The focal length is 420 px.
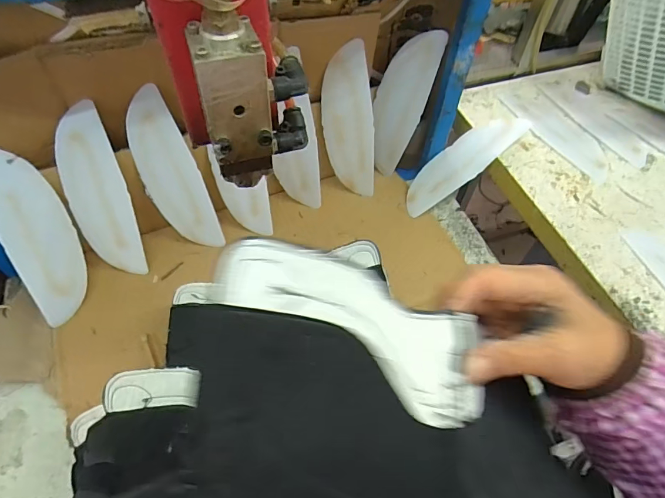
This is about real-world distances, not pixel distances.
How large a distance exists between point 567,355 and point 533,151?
1.622 feet

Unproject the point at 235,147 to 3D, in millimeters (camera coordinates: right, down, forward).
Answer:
(-56, -58, 240)

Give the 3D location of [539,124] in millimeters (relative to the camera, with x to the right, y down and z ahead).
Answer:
(337, -203, 677)

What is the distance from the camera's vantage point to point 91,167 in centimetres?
52.1

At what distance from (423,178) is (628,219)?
0.284 m

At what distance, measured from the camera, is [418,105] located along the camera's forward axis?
2.005ft

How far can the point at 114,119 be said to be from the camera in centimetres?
51.0

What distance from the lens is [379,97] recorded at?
62.8 cm

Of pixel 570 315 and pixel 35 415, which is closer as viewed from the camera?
pixel 570 315

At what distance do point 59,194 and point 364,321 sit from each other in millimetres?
492

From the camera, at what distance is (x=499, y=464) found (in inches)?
9.10

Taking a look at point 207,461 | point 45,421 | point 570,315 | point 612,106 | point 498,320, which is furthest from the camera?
point 612,106

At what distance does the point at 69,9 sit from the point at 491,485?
0.491 metres

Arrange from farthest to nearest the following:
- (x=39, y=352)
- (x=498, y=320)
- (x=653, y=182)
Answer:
(x=653, y=182) > (x=39, y=352) > (x=498, y=320)

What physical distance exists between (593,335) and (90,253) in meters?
0.562

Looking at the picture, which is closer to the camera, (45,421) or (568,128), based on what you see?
(45,421)

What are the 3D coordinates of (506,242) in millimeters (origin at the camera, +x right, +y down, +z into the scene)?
(616, -24, 1478)

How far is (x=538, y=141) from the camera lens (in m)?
0.654

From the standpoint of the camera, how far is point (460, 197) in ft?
3.403

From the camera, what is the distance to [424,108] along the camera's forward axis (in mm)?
610

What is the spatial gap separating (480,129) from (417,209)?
0.549 ft

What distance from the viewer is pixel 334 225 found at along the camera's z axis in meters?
0.634

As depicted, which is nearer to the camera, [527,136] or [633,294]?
[633,294]
